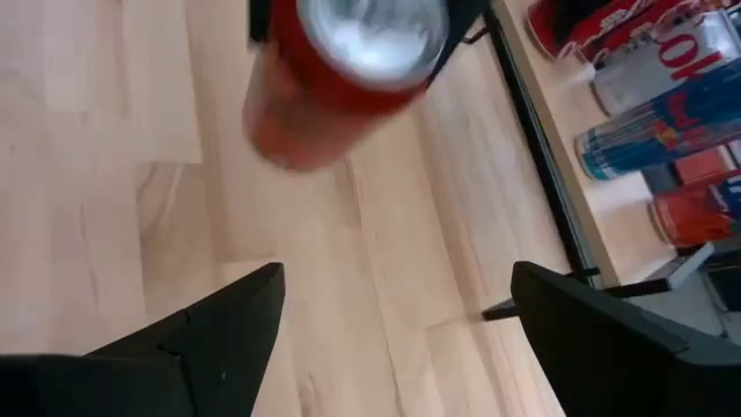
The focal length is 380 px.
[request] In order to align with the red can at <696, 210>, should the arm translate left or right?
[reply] Right
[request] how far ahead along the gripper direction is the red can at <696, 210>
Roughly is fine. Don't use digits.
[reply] Twenty-seven centimetres
